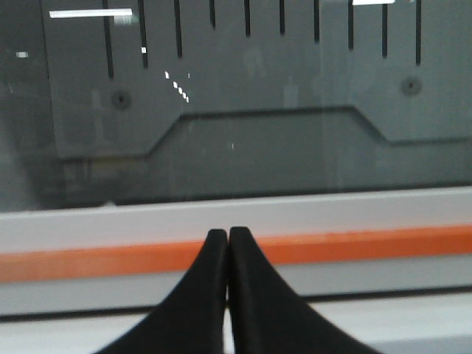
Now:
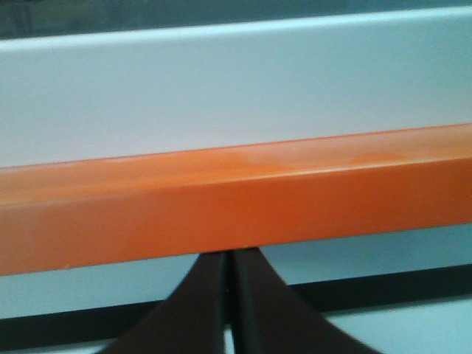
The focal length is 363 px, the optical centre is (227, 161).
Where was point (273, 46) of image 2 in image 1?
[265, 198]
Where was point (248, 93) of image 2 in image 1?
[258, 212]
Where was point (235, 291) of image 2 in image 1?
on the gripper
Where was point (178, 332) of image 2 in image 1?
on the gripper
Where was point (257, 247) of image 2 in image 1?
on the gripper
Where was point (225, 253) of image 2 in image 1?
on the gripper
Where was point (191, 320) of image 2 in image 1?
on the gripper
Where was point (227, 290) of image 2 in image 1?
on the gripper
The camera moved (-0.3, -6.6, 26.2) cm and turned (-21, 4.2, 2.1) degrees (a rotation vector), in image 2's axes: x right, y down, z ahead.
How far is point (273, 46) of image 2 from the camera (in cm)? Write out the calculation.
Same point in image 1: (265, 198)
Lens distortion: small
With the camera's turn undone = (265, 198) rotated by (21, -4.2, -2.1) degrees = (238, 62)
Parallax in x = 238 - 273 = -35 px
Pixels from centre = 238 - 227 = 11 px
Depth = (focal length · move right - pixels from centre · move ahead) / parallax = (363 · (-0.3) - 11 · 26.2) / (-35) = (-108.9 - 288.2) / (-35) = -397.1 / (-35) = 11.3 cm
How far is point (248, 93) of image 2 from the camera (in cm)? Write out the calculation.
Same point in image 1: (258, 212)
Lens distortion: small
With the camera's turn undone = (258, 212) rotated by (21, -4.2, -2.1) degrees = (231, 77)
Parallax in x = 231 - 248 = -17 px
Pixels from centre = 231 - 227 = 4 px
Depth = (focal length · move right - pixels from centre · move ahead) / parallax = (363 · (-0.3) - 4 · 26.2) / (-17) = (-108.9 - 104.8) / (-17) = -213.7 / (-17) = 12.6 cm
